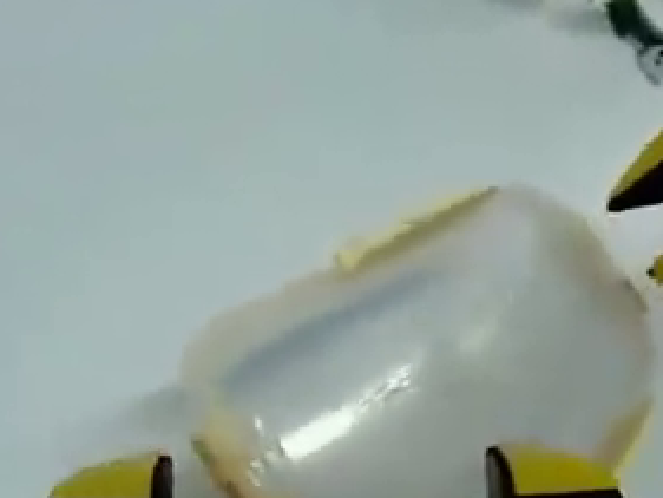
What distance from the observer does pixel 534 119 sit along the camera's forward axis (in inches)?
15.29

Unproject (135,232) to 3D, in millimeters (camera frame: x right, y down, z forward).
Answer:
(-86, -7, 210)

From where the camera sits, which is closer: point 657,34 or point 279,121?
point 279,121

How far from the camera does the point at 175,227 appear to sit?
0.218 m

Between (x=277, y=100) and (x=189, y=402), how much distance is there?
0.183 metres

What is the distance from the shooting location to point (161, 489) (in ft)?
0.286

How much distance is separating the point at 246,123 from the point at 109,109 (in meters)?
0.076

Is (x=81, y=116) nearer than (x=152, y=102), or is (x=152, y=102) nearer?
(x=81, y=116)

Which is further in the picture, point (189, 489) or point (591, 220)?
point (591, 220)

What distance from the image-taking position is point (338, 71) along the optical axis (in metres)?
0.324

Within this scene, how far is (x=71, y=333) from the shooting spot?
0.176 metres

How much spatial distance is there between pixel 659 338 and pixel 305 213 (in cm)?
26.7

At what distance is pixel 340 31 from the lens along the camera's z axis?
0.354 meters

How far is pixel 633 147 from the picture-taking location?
445 mm

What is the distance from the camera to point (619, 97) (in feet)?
1.663

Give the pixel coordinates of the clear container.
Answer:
[416, 411]

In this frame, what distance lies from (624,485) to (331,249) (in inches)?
8.41

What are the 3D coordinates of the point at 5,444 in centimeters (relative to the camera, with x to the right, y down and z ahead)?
(-11.8, 7.3, 14.4)
